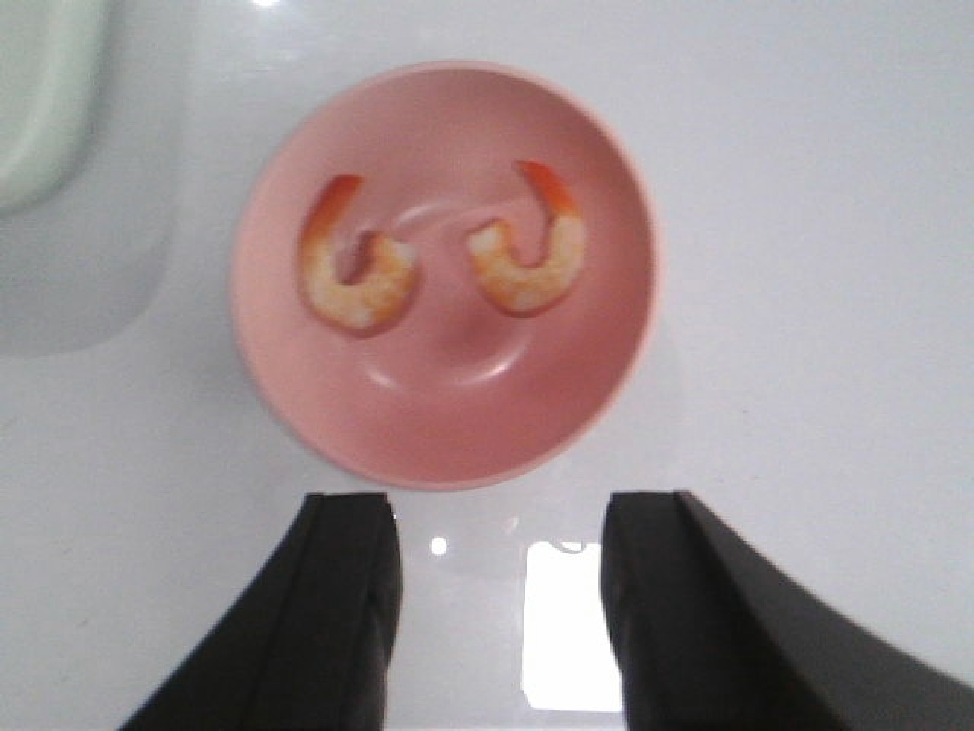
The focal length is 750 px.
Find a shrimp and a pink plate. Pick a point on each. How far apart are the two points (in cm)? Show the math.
Shrimp: pixel (519, 290), depth ≈ 28.3 cm
Pink plate: pixel (461, 396), depth ≈ 28.4 cm
Offset across the image ≈ 4.6 cm
Depth offset = 28.4 - 28.3 = 0.1 cm
Straight-line distance = √(offset across the image² + depth offset²) = √(4.6² + 0.1²) = 4.6 cm
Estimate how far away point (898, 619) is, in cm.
29.0
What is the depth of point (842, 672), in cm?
7.0
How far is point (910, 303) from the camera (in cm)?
30.1
